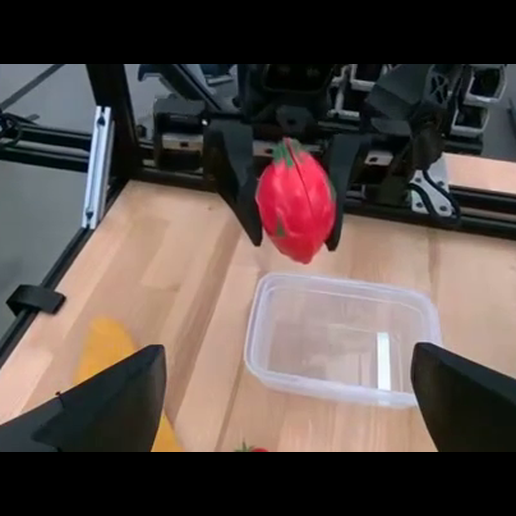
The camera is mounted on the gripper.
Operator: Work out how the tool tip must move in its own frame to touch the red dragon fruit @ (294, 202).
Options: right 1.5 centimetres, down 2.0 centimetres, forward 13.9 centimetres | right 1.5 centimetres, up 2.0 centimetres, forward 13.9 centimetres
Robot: right 1.5 centimetres, up 2.0 centimetres, forward 13.9 centimetres
